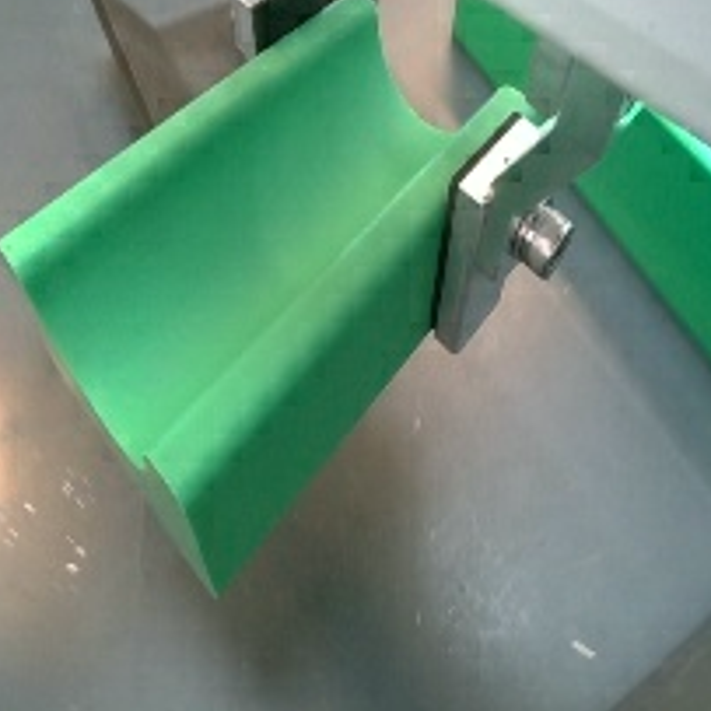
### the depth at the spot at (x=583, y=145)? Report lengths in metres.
0.103 metres

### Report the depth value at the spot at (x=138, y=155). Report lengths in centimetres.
12.4 centimetres

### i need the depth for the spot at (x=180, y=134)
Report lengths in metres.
0.128 metres

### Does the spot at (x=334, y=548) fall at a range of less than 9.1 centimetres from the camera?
No

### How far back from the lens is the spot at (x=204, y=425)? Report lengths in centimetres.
9.5 centimetres

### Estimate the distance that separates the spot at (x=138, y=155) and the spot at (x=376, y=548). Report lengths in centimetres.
11.7 centimetres

